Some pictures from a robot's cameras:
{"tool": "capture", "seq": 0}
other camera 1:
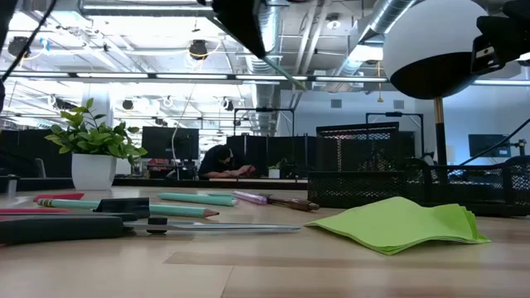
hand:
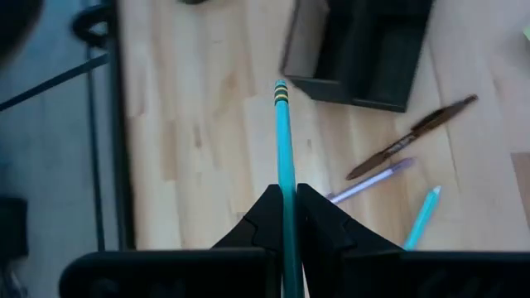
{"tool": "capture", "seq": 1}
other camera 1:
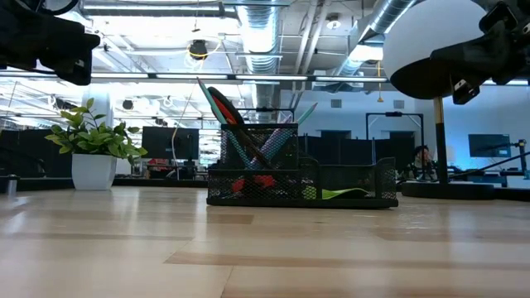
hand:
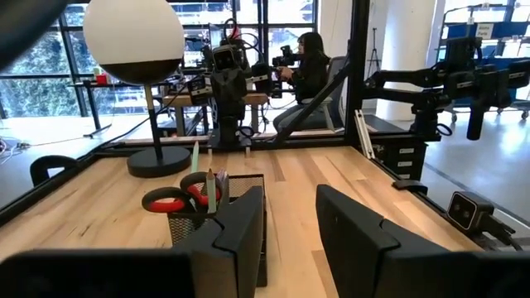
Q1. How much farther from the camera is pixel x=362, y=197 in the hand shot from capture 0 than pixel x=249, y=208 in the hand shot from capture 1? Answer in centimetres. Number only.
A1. 20.2

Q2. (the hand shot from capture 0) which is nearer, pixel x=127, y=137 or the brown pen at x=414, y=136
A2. brown pen at x=414, y=136

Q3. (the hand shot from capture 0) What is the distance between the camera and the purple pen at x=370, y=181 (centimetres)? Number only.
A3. 28.2

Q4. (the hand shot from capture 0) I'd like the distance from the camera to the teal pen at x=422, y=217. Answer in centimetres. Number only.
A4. 25.8

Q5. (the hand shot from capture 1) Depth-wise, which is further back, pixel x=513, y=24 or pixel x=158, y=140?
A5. pixel x=513, y=24

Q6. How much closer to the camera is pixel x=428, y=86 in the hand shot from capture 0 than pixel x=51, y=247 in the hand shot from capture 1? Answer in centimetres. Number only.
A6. 12.9

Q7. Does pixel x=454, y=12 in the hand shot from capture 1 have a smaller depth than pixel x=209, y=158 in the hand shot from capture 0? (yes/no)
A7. No

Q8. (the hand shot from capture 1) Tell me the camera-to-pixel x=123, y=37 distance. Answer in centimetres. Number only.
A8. 51.2

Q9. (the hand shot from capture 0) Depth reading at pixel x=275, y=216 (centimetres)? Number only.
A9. 7.6

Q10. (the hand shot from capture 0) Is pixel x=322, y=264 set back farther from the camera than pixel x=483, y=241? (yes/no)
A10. No

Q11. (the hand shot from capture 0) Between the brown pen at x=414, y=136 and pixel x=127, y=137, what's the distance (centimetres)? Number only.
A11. 42.5

